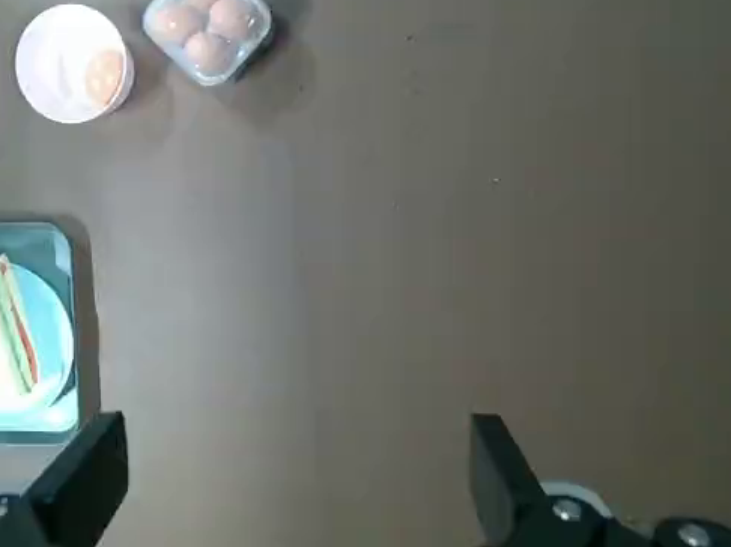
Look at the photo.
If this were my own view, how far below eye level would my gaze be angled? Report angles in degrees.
80°
